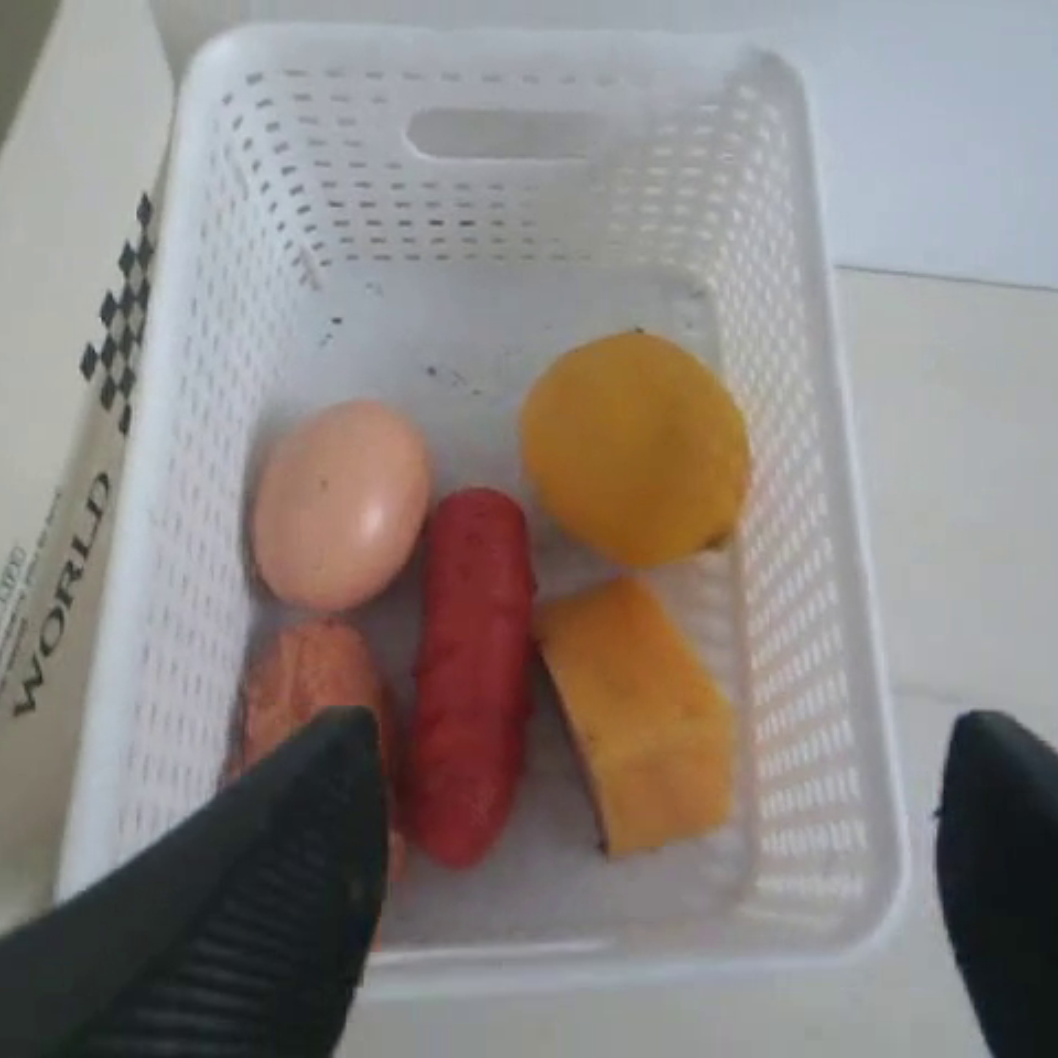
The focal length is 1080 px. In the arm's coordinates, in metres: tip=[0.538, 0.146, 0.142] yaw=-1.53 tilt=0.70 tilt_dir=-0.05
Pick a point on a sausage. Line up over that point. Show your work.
Sausage: pixel (479, 585)
Where the gripper would land: (606, 835)
Error right in the picture ~ -0.034 m
Error up in the picture ~ 0.058 m
Picture right, in the arm's axes = (cos(yaw), sin(yaw)) = (cos(-1.53), sin(-1.53)) = (0.041, -0.999)
Picture up, in the arm's axes = (-sin(yaw), cos(yaw)) = (0.999, 0.041)
Move = error right * picture right + error up * picture up = -0.034 * (0.041, -0.999) + 0.058 * (0.999, 0.041) = (0.057, 0.036) m
Target = tip + move = (0.538, 0.146) + (0.057, 0.036) = (0.595, 0.182) m
Length of the move = sqrt(0.057**2 + 0.036**2) = 0.067 m
Lined up to begin with (within 0.02 m)? 0.067 >= 0.02, so no
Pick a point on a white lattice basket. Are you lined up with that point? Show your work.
White lattice basket: pixel (411, 210)
Where the gripper would land: (606, 835)
Error right in the picture ~ -0.060 m
Error up in the picture ~ 0.171 m
Picture right, in the arm's axes = (cos(yaw), sin(yaw)) = (cos(-1.53), sin(-1.53)) = (0.041, -0.999)
Picture up, in the arm's axes = (-sin(yaw), cos(yaw)) = (0.999, 0.041)
Move = error right * picture right + error up * picture up = -0.060 * (0.041, -0.999) + 0.171 * (0.999, 0.041) = (0.168, 0.067) m
Target = tip + move = (0.538, 0.146) + (0.168, 0.067) = (0.706, 0.213) m
Length of the move = sqrt(0.168**2 + 0.067**2) = 0.181 m
Lined up (within 0.02 m)? 0.181 >= 0.02, so no
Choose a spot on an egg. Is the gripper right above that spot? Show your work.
Egg: pixel (347, 474)
Where the gripper would land: (606, 835)
Error right in the picture ~ -0.067 m
Error up in the picture ~ 0.083 m
Picture right, in the arm's axes = (cos(yaw), sin(yaw)) = (cos(-1.53), sin(-1.53)) = (0.041, -0.999)
Picture up, in the arm's axes = (-sin(yaw), cos(yaw)) = (0.999, 0.041)
Move = error right * picture right + error up * picture up = -0.067 * (0.041, -0.999) + 0.083 * (0.999, 0.041) = (0.080, 0.070) m
Target = tip + move = (0.538, 0.146) + (0.080, 0.070) = (0.618, 0.216) m
Length of the move = sqrt(0.080**2 + 0.070**2) = 0.106 m
Lined up (within 0.02 m)? 0.106 >= 0.02, so no
